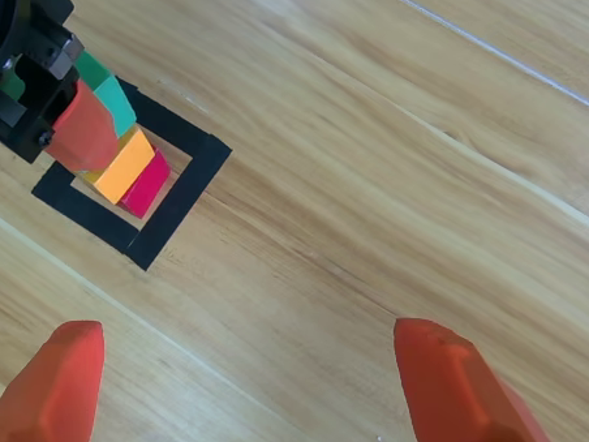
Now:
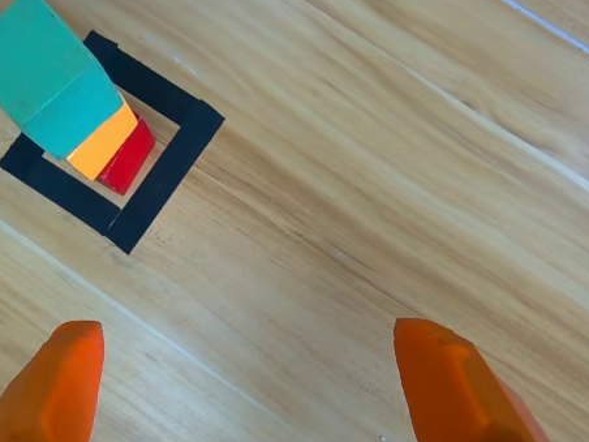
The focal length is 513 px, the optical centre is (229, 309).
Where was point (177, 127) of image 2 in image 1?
[190, 158]
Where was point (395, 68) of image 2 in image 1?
[384, 104]
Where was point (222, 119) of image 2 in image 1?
[229, 151]
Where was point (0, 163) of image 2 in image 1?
[33, 191]
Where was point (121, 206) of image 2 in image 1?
[140, 228]
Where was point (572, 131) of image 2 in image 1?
[546, 157]
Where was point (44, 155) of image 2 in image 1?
[72, 184]
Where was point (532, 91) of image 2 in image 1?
[508, 123]
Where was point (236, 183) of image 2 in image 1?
[242, 206]
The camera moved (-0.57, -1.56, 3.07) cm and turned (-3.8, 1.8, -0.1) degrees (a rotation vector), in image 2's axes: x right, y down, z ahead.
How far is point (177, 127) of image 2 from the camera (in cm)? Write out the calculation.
In image 1: (190, 158)
Lens distortion: small
Corrected for the turn = (190, 158) rotated by (3.8, -1.8, 0.1) degrees = (173, 120)
Parallax in y = 120 − 127 = -7 px, too small to triangulate
Depth by eye ≈ 31.2 cm
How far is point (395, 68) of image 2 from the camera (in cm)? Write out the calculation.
In image 1: (384, 104)
Lens distortion: small
Corrected for the turn = (384, 104) rotated by (3.8, -1.8, 0.1) degrees = (371, 66)
Parallax in x = 371 − 395 = -24 px
Pixels from centre = 371 − 229 = 142 px
Depth = (focal length × move right − pixels from centre × move ahead) / parallax = (513 × (-0.57) − 142 × 3.07) / (-24) = (-292.41 − 435.94) / (-24) = -728.35 / (-24) = 30.3 cm
